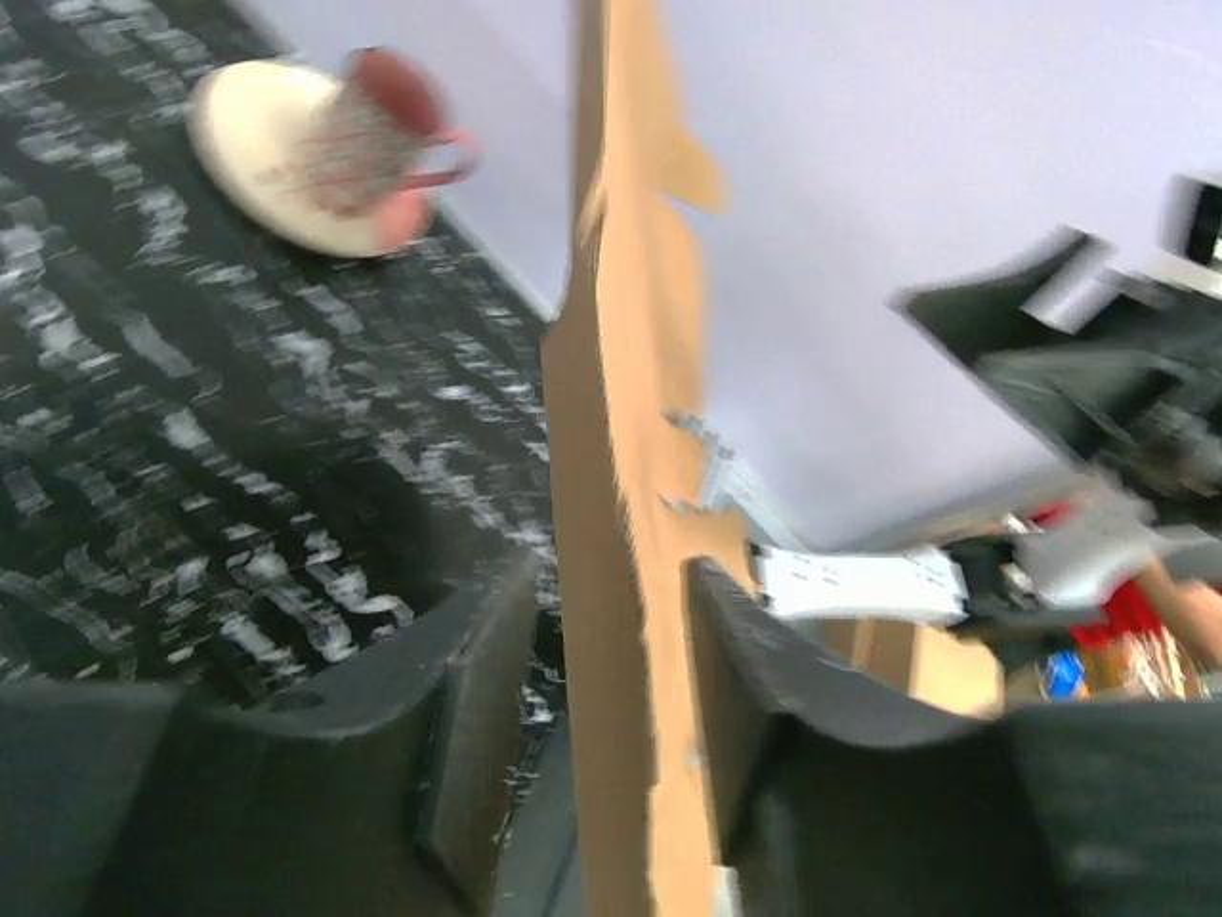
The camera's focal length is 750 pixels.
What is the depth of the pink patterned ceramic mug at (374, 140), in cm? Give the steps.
Actual size ≈ 14.0 cm
Edge pixels: (310, 190), (435, 94)
Apparent size = sqrt((435 - 310)^2 + (190 - 94)^2) = 158 px
Distance from the camera = focal length * actual size / apparent size = 750 * 14.0 / 158 = 66.5 cm
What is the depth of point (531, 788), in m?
0.578
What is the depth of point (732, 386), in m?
0.906
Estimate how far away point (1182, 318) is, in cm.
35.5
